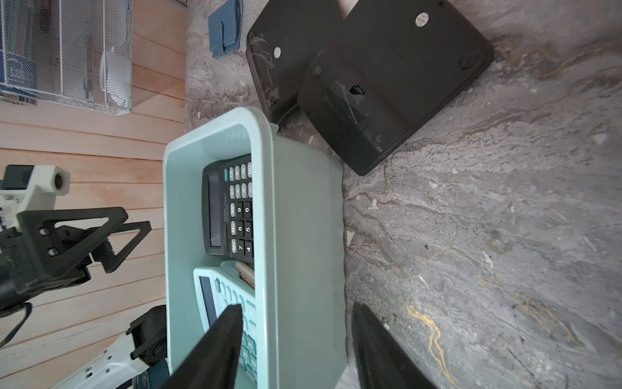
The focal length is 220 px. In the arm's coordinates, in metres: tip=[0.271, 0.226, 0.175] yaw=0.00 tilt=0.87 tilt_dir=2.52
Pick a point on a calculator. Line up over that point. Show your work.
Calculator: pixel (227, 176)
Going straight down, the gripper lands at: (415, 247)
Gap right in the picture ~ -0.195 m
Gap up in the picture ~ 0.068 m
Picture right, in the arm's axes = (cos(yaw), sin(yaw)) = (cos(0.00), sin(0.00)) = (1.000, 0.000)
Picture up, in the arm's axes = (-sin(yaw), cos(yaw)) = (0.000, 1.000)
Move = gap right * picture right + gap up * picture up = -0.195 * (1.000, 0.000) + 0.068 * (0.000, 1.000) = (-0.195, 0.068) m
Goal = tip + move = (0.271, 0.226) + (-0.195, 0.068) = (0.076, 0.294) m
Distance to move = sqrt((-0.195)**2 + 0.068**2) = 0.207 m
Lined up to begin with (within 0.02 m)? 0.207 >= 0.02, so no
